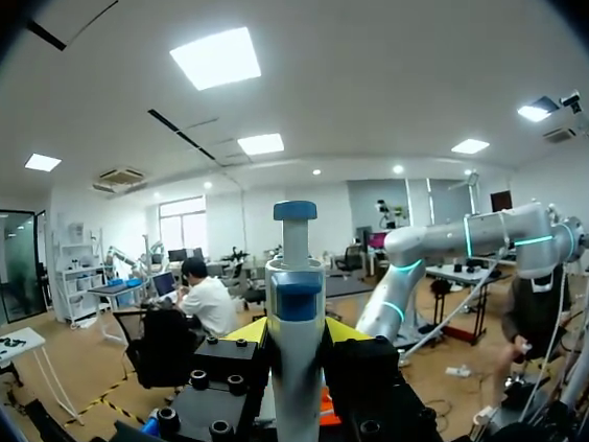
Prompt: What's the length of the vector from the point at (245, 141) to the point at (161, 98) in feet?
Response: 4.7 feet

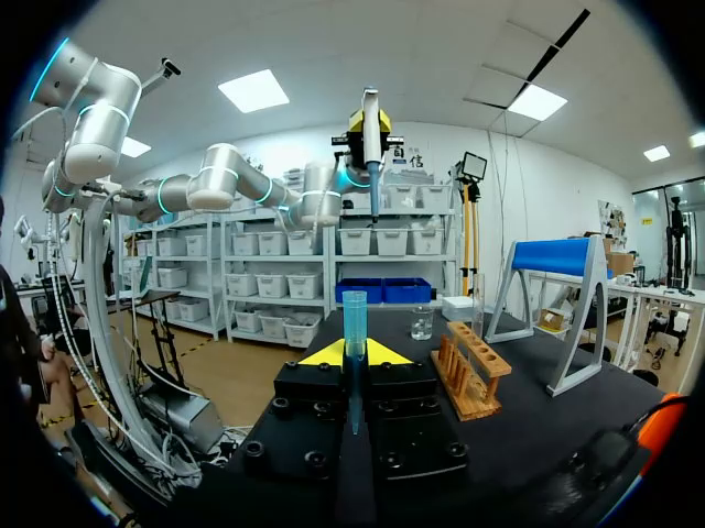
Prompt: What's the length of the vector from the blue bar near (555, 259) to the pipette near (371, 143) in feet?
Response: 1.3 feet

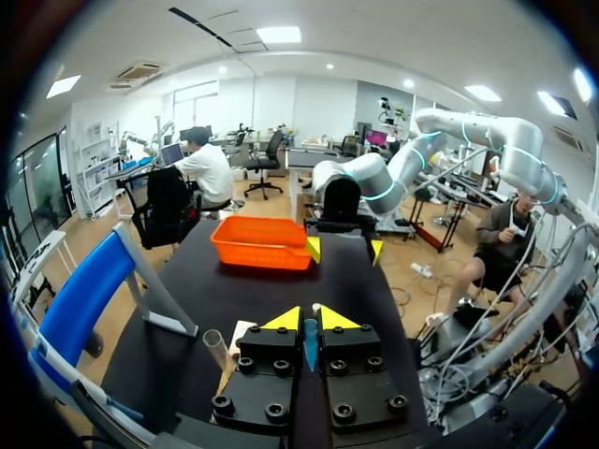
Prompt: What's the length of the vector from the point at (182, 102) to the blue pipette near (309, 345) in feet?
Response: 21.3 feet

